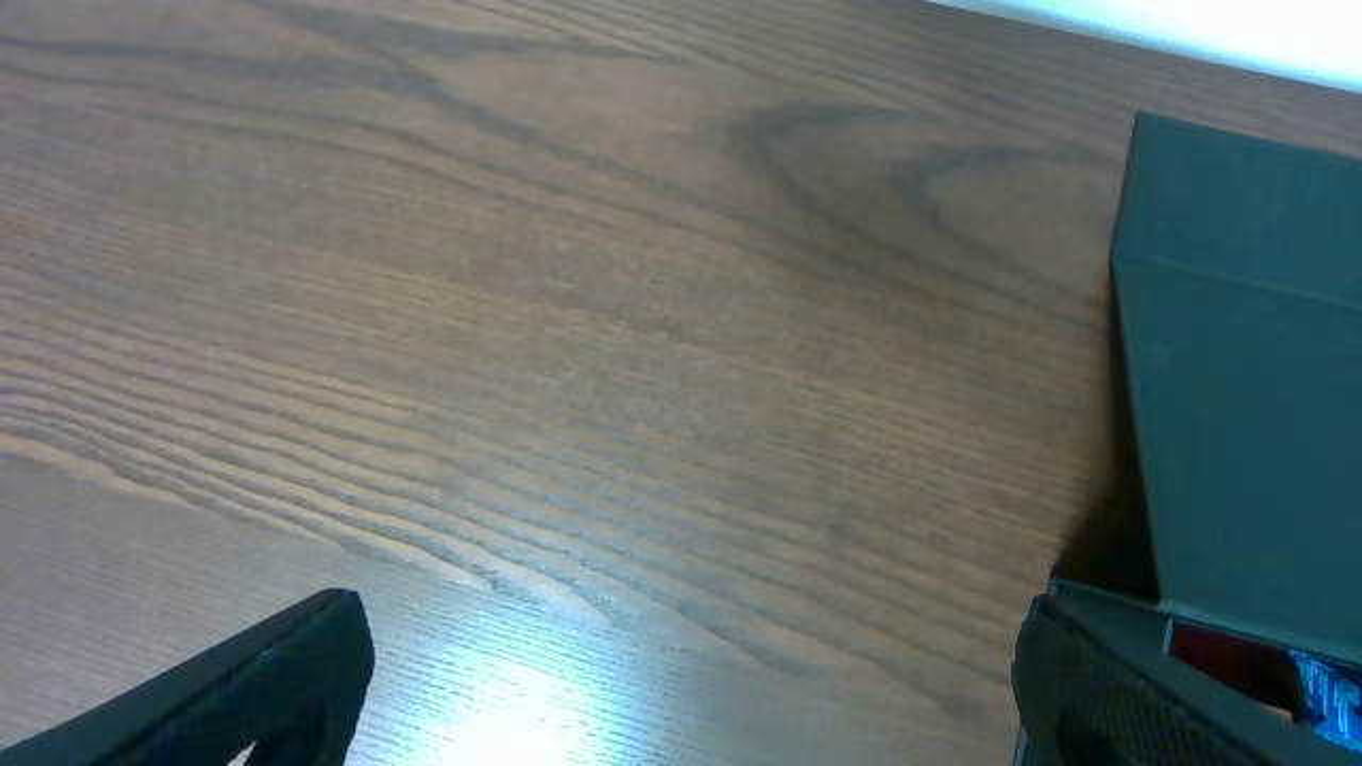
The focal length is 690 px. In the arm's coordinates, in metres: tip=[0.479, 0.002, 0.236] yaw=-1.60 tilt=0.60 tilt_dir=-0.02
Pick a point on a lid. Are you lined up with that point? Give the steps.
Lid: pixel (1237, 247)
Where the gripper would land if lowered vertically: (687, 527)
Error right in the picture: about 0.275 m
Error up in the picture: about 0.140 m
Picture right, in the arm's axes = (cos(yaw), sin(yaw)) = (cos(-1.60), sin(-1.60)) = (-0.029, -1.000)
Picture up, in the arm's axes = (-sin(yaw), cos(yaw)) = (1.000, -0.029)
Move = error right * picture right + error up * picture up = 0.275 * (-0.029, -1.000) + 0.140 * (1.000, -0.029) = (0.132, -0.279) m
Goal = tip + move = (0.479, 0.002) + (0.132, -0.279) = (0.611, -0.277) m
Distance to move = sqrt(0.132^2 + (-0.279)^2) = 0.309 m
Lined up (within 0.02 m)? 0.309 >= 0.02, so no
